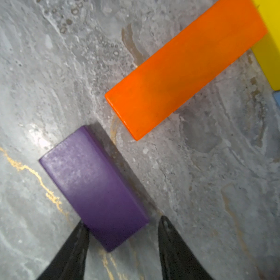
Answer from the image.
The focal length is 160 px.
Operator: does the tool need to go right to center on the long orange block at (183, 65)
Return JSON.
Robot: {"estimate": true}
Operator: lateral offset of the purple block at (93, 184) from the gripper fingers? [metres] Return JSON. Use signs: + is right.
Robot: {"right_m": -0.02}
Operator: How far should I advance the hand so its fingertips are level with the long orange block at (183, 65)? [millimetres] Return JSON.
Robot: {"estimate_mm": 27}
